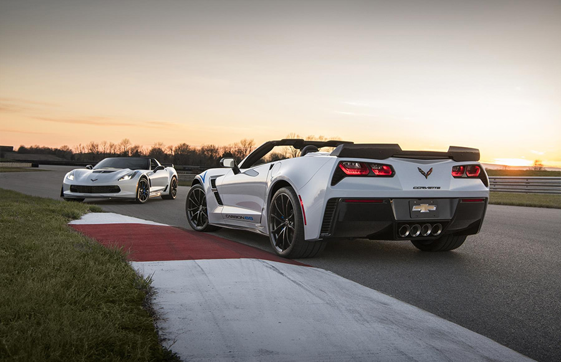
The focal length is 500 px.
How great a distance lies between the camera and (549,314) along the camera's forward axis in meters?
3.70

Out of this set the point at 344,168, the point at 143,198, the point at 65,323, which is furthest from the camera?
the point at 143,198

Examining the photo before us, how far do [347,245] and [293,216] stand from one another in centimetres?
140

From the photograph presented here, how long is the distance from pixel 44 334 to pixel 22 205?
7.85 metres

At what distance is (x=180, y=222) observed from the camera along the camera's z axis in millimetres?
9438

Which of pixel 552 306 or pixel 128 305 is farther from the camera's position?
pixel 552 306

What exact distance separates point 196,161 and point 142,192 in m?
49.3

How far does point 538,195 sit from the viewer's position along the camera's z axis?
2358 centimetres

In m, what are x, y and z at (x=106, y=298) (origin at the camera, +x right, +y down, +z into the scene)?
(-1.17, 0.79, 3.41)

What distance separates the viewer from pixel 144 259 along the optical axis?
16.2 ft

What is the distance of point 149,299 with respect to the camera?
353 cm

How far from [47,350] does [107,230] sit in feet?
16.3

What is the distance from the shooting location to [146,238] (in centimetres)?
636

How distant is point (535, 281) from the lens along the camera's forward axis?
4.71 metres

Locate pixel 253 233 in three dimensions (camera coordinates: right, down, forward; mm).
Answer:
(-429, 829, 7996)

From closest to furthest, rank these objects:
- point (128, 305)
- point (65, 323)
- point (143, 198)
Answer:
1. point (65, 323)
2. point (128, 305)
3. point (143, 198)

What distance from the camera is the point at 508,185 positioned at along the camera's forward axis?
93.2 ft

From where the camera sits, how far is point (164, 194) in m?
15.6

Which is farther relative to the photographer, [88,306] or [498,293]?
[498,293]

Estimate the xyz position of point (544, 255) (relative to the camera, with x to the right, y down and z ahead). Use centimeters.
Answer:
(318, 90, 609)

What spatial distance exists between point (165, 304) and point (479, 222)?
3.81 m

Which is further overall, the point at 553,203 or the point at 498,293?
the point at 553,203

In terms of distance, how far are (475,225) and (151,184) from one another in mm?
10784
